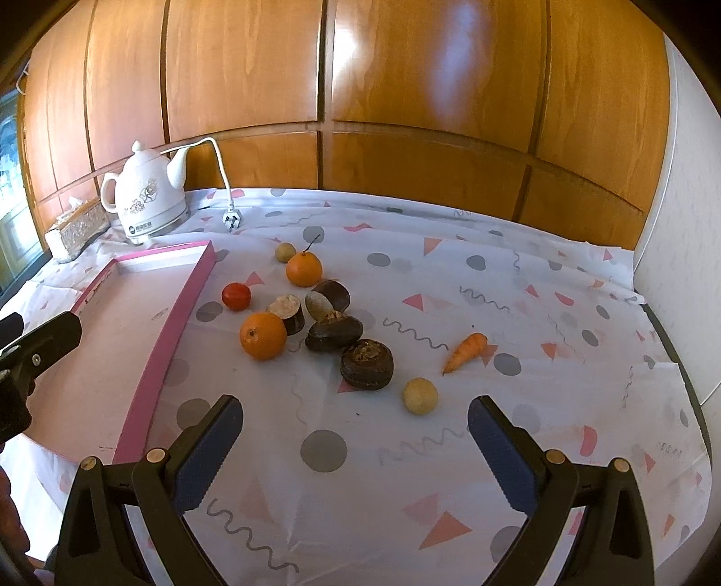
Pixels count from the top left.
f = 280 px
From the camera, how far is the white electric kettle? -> The range from the camera to the white electric kettle is 36.7cm.
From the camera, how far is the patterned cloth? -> The range from the camera to the patterned cloth is 14.2cm.
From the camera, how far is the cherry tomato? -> The range from the camera to the cherry tomato is 25.8cm.
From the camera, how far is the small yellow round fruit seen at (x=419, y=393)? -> The range from the camera to the small yellow round fruit seen at (x=419, y=393) is 19.0cm.
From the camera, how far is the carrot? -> The range from the camera to the carrot is 23.2cm.
